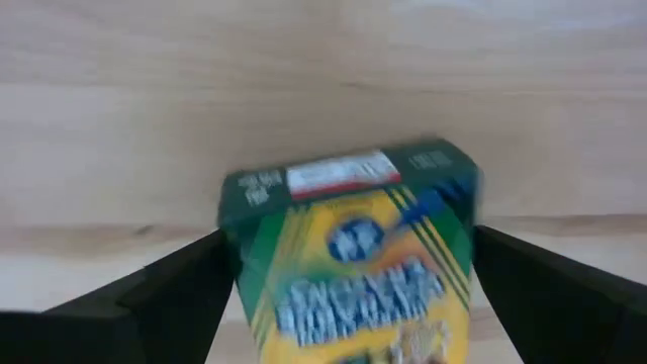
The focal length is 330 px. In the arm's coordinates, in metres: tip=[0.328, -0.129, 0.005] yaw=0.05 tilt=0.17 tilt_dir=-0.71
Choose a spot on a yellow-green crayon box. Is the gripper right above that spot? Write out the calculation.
Yellow-green crayon box: at (347, 225)
Spot straight below the gripper: (356, 242)
Gap right in the picture ≈ -0.007 m
Gap up in the picture ≈ 0.017 m
Picture right, in the arm's axes = (cos(yaw), sin(yaw)) = (cos(0.05), sin(0.05)) = (0.999, 0.050)
Picture up, in the arm's axes = (-sin(yaw), cos(yaw)) = (-0.050, 0.999)
Move = gap right × picture right + gap up × picture up = -0.007 × (0.999, 0.050) + 0.017 × (-0.050, 0.999) = (-0.008, 0.017) m
New position = tip + move = (0.328, -0.129) + (-0.008, 0.017) = (0.320, -0.112) m
Distance to move = √((-0.008)² + 0.017²) = 0.019 m
Lined up (within 0.02 m)? 0.019 < 0.02, so yes
